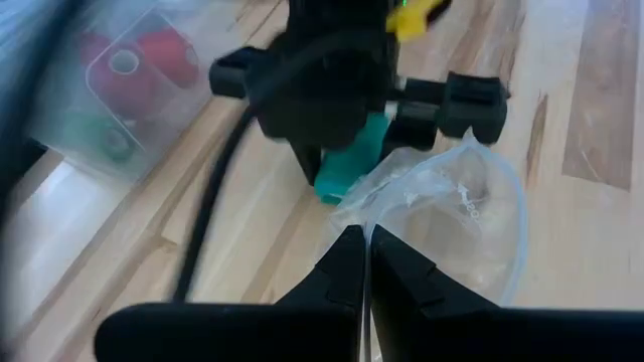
| far object the spot at x=488, y=267 vs the spot at x=596, y=75 | The spot at x=596, y=75. |
| depth reading for the spot at x=617, y=217 | 232 mm. |
| measured depth of the spot at x=2, y=295 | 277 mm. |
| foreground pick, the spot at x=221, y=289 vs the spot at x=536, y=36 | The spot at x=221, y=289. |
